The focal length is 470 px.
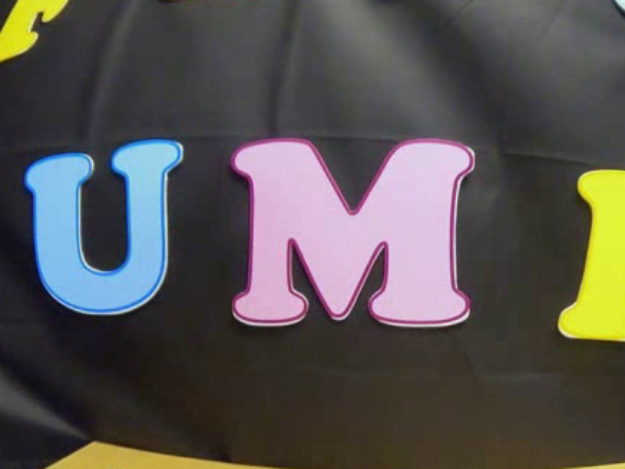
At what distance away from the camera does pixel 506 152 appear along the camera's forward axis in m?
0.656

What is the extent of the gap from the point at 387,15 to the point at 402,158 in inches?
11.65

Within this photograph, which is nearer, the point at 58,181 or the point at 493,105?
the point at 493,105

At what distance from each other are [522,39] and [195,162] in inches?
22.51

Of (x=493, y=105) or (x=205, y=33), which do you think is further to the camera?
(x=205, y=33)

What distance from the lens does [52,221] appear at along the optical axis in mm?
745

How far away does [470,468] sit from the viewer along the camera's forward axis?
2.224 feet

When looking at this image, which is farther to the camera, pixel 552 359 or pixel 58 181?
pixel 58 181

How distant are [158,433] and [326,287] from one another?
0.475 m

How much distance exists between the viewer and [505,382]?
0.656m

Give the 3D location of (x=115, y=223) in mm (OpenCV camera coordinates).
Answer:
(-333, -33, 731)

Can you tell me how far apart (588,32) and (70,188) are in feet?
3.071

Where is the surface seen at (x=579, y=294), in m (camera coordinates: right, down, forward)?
(0.414, 0.097, 0.627)

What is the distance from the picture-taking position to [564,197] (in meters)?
0.635

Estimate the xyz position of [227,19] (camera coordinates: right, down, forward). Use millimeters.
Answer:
(-168, -426, 720)

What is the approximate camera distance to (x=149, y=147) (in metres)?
0.721

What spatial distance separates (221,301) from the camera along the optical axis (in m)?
0.724

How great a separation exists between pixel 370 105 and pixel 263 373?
509mm

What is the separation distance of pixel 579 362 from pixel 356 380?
0.373 meters

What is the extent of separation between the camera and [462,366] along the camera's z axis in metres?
0.668

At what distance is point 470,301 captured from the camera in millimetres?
663
